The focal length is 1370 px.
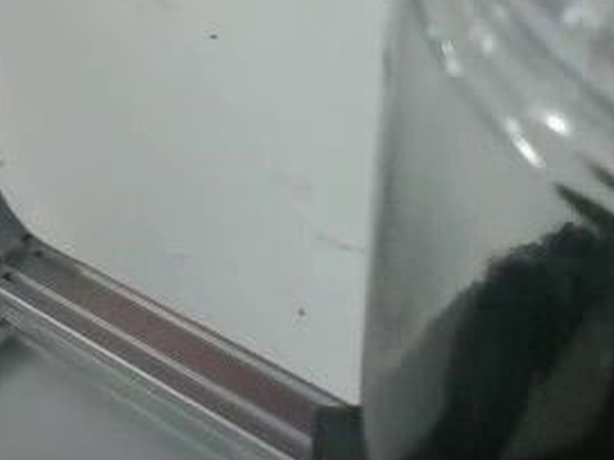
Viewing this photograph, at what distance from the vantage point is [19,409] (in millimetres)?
1010

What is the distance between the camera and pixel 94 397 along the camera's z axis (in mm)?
996

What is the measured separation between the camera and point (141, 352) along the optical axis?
3.092ft

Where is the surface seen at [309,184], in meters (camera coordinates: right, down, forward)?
(0.001, -0.018, 0.533)

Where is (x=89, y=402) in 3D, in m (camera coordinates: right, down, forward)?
(-0.157, 0.125, 0.996)

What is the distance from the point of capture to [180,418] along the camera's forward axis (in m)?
0.903

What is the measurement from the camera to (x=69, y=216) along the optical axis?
0.741 meters

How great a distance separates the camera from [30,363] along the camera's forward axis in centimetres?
105.5

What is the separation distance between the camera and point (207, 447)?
0.886m

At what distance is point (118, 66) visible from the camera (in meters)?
0.593

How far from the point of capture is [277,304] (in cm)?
61.7
